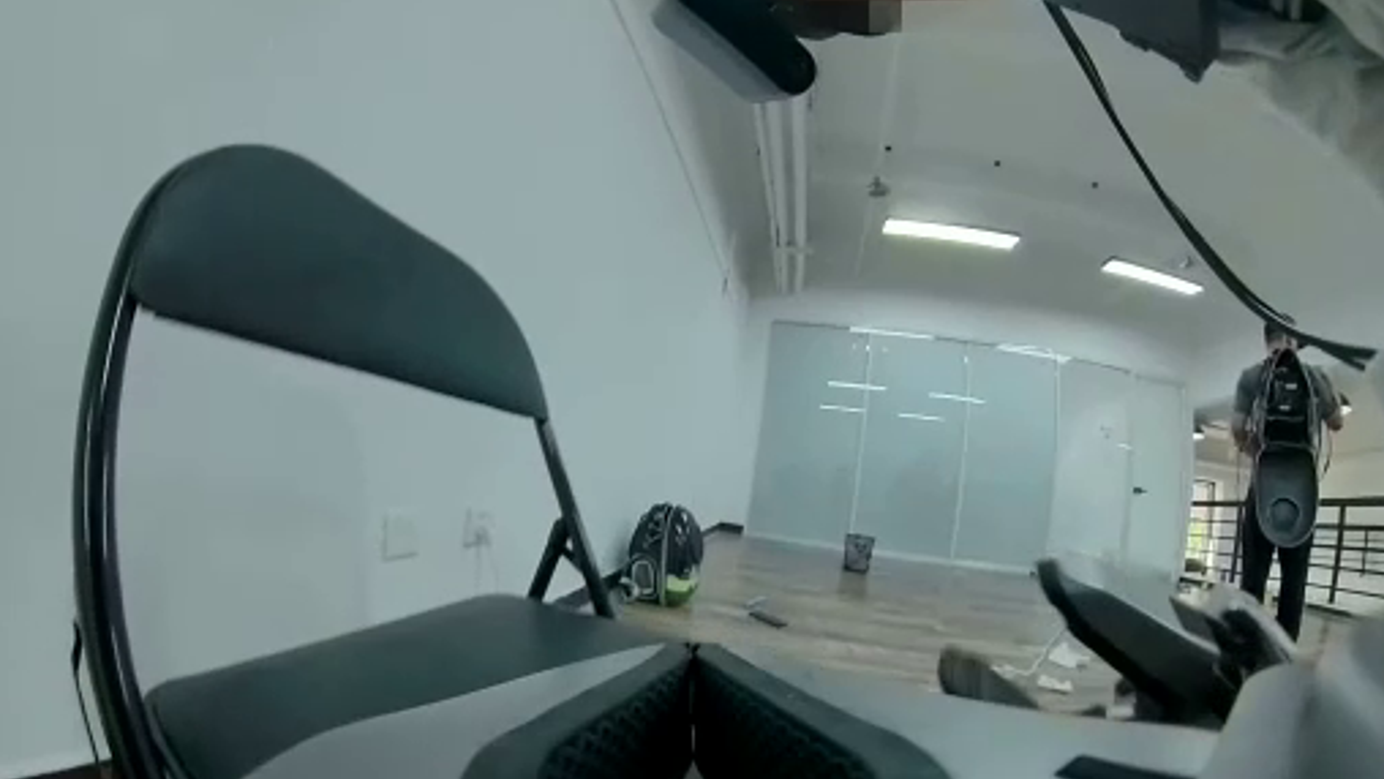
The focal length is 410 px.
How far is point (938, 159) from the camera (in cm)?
265.3
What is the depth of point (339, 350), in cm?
25.4
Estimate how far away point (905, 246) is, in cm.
357.9
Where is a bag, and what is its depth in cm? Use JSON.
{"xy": [668, 554], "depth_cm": 154.2}
